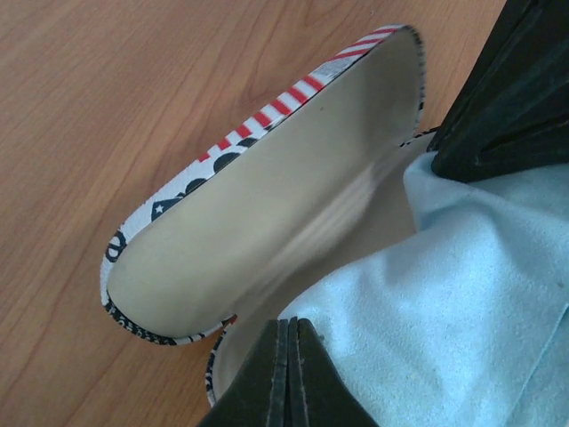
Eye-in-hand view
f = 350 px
Would you say the point at (82,52) or the point at (37,335) is farther from the camera?
The point at (82,52).

the point at (236,143) further than 2 inches from cam
Yes.

I'm trying to tell which is farther from the camera, the point at (460,365) or the point at (238,342).
The point at (238,342).

How far is the point at (238,342) from the point at (236,143)? Round it. Don't use digits.
Three inches.

